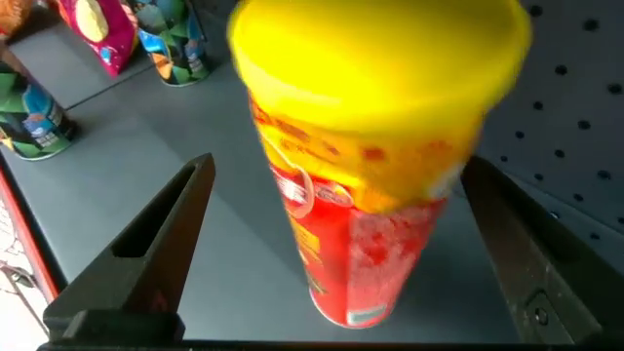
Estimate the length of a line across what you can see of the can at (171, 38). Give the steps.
True size ≈ 6.7 cm
Endpoints: (144, 47), (200, 30)
Size in the image = √((200 - 144)² + (47 - 30)²) = 59 px
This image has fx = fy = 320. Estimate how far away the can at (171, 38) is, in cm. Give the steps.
Depth = focal length · true size / size in the image = 320 · 6.7 / 59 = 36.3 cm
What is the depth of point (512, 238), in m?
0.09
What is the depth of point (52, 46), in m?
0.52
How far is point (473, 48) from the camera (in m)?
0.07
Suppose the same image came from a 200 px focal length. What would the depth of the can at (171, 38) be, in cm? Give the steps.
Depth = focal length · true size / size in the image = 200 · 6.7 / 59 = 22.7 cm
